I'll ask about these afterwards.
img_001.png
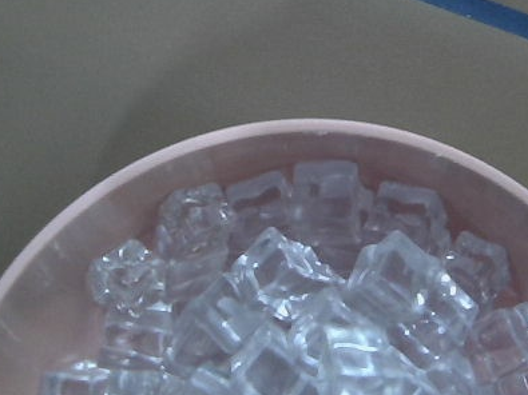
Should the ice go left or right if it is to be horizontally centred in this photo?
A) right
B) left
A)
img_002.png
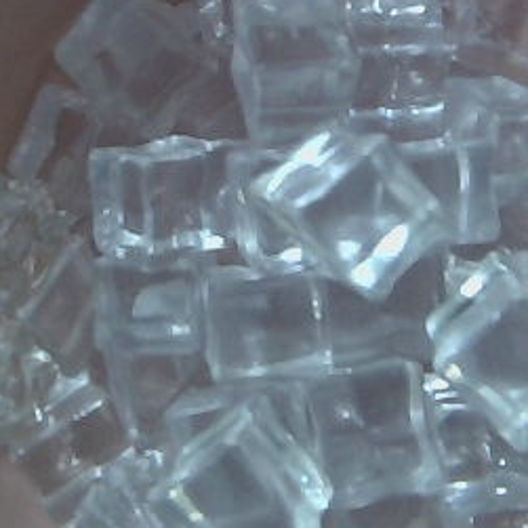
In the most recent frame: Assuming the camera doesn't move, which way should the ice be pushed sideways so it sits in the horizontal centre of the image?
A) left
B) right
A)
